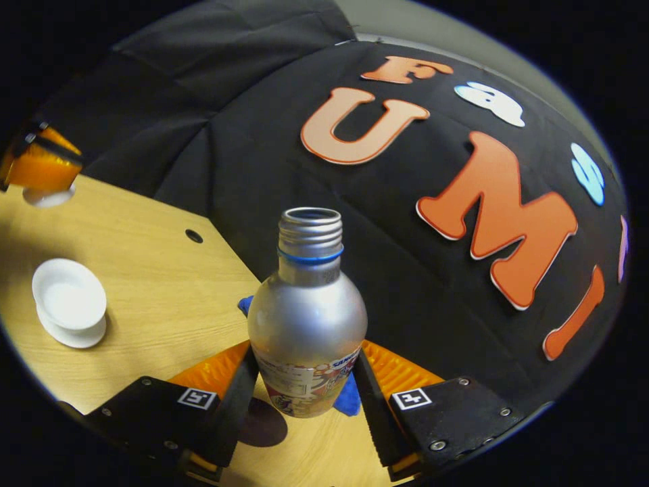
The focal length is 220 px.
Query: Point 244,186 — depth, in cm? Round it.
Result: about 56 cm
Query: For the log: distance between point 461,237 and point 432,253, in cm? Round it.
Result: about 7 cm
Query: In terms of depth, which comes first from the camera: point 461,237 or point 323,182?
Result: point 461,237
Query: Could you estimate how far point 434,222 is from the camera, in cm? Round it.
Result: about 36 cm
